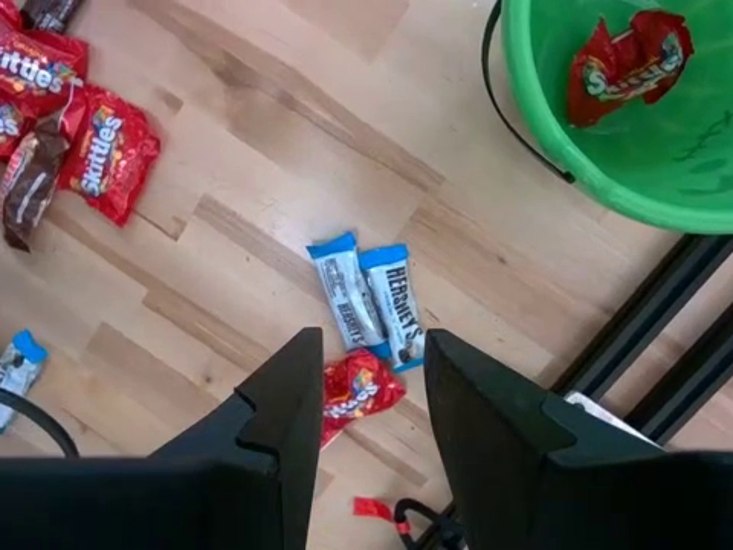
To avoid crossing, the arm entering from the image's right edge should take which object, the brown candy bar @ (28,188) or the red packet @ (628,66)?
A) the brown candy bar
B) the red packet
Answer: B
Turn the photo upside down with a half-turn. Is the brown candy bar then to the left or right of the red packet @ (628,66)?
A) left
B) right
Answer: B
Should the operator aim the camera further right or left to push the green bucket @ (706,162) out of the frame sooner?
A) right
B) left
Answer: B
